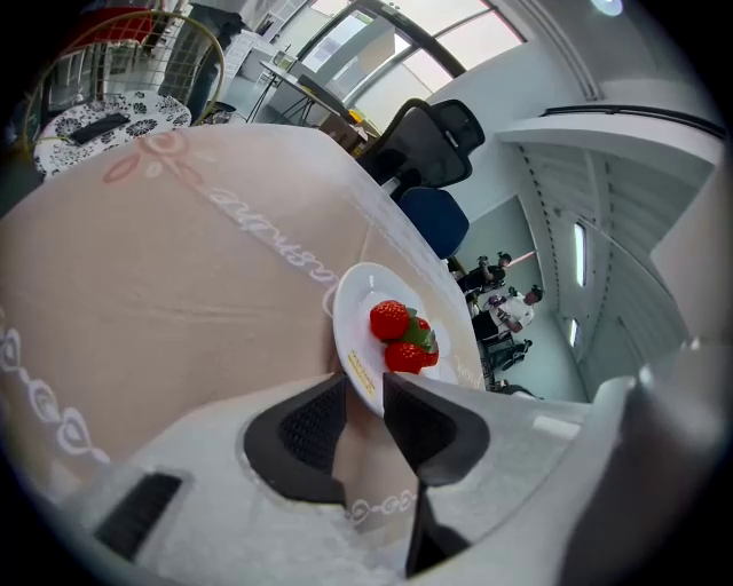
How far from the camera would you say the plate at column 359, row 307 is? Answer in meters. approximately 0.147 meters
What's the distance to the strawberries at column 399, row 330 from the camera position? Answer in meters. approximately 0.129 meters
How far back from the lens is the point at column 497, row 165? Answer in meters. approximately 2.288 meters
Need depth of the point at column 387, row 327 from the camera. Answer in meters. approximately 0.129 meters
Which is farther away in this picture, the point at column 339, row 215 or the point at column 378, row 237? the point at column 378, row 237
